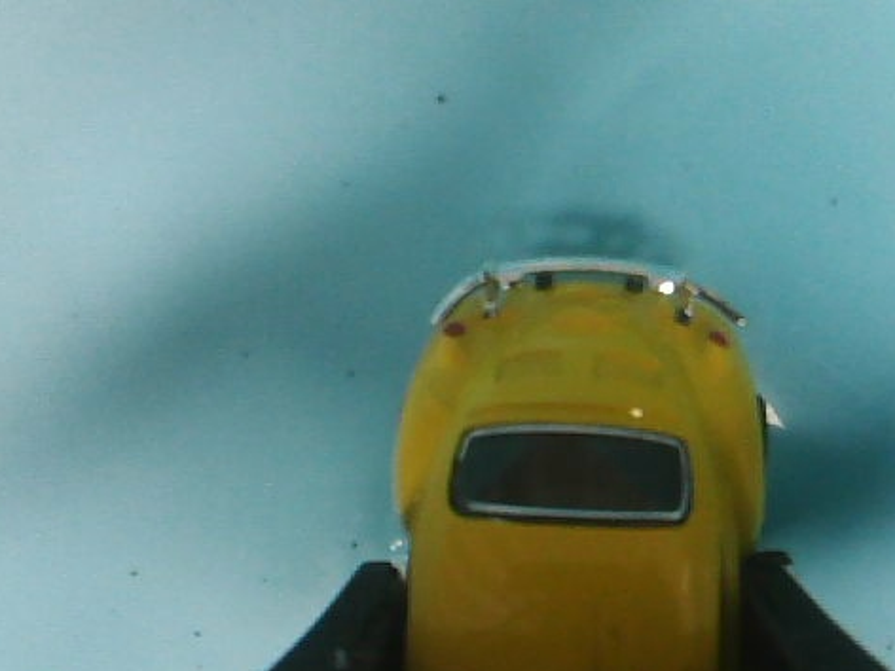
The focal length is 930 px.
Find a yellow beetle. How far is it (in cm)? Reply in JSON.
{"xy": [581, 480], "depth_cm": 10.2}
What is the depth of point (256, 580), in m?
0.15
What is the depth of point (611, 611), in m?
0.10
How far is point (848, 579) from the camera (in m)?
0.15
